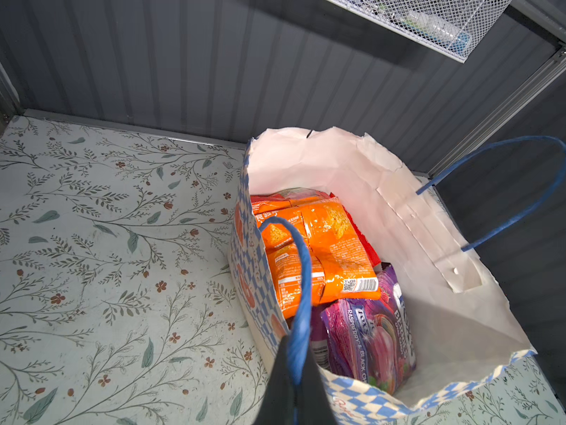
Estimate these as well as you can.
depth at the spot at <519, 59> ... 57 centimetres
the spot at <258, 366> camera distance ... 38 centimetres
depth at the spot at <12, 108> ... 49 centimetres
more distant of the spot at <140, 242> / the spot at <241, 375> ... the spot at <140, 242>
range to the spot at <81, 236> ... 40 centimetres
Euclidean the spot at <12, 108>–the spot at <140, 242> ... 38 centimetres
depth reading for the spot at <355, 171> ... 33 centimetres
